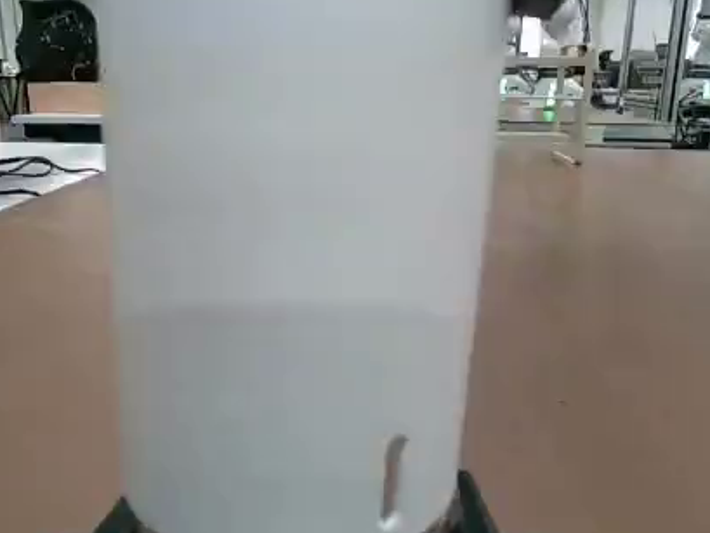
I'm trying to tell which is farther from the camera, the spot at (417, 282) or the spot at (556, 363).
Answer:
spot at (556, 363)
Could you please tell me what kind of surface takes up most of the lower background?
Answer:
A smooth, brownish surface
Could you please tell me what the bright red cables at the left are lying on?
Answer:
The cables are black, on a white surface
For the spot at (670, 276) and the point at (299, 198), whose distance to the camera is larger?
Answer:
spot at (670, 276)
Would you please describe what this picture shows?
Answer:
A large, pale, smooth object fills the middle of the view close to the camera, with dark gripper tips at the bottom edge, a brownish surface behind it, and metal frames and equipment in the background.
Quick one: the spot at (502, 205) nearer the lens than the spot at (408, 459)? Write 1 for yes and 0 for no.
Answer:
0
